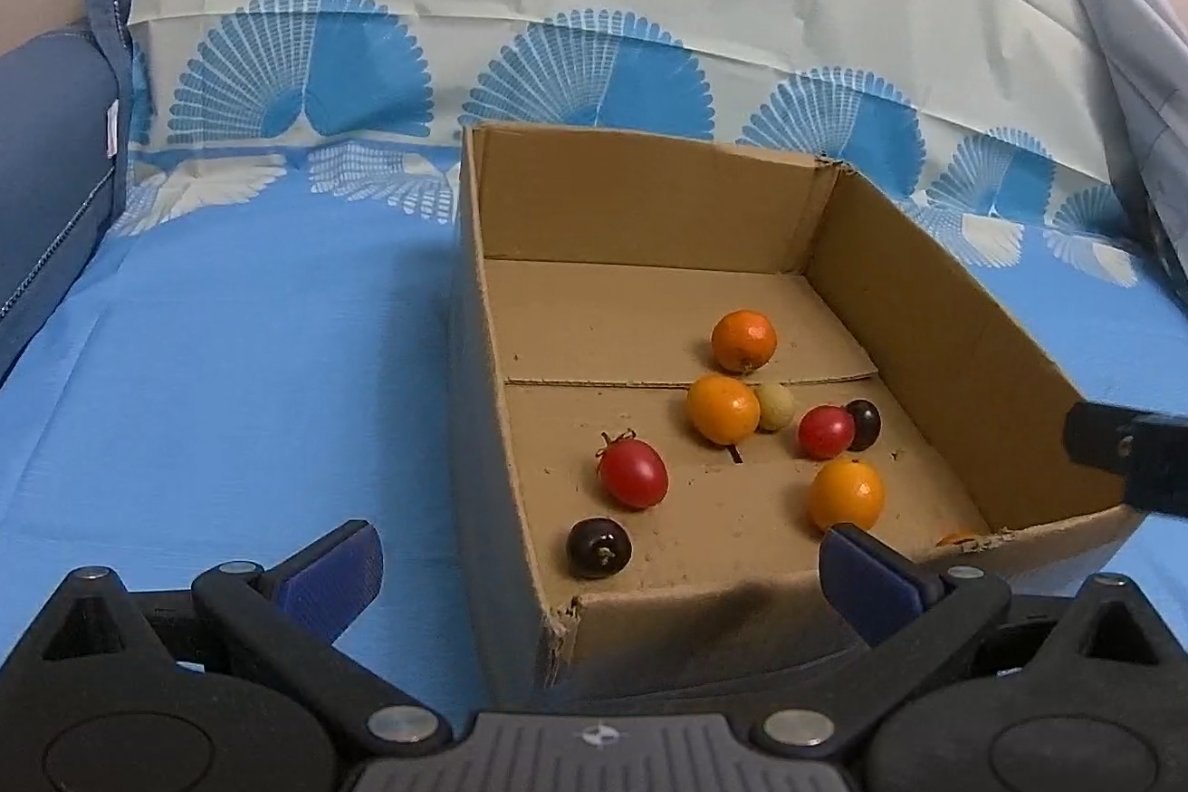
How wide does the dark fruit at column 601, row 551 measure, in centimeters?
2.7 centimeters.
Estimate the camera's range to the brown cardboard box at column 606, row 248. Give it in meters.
0.489 meters.
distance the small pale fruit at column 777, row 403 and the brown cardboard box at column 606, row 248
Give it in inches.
7.3 inches.
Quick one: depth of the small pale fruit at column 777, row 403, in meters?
0.373 meters.
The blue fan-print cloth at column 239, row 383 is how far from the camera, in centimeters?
37.6 centimeters.
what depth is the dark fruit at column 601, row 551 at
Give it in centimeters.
27.6 centimeters.
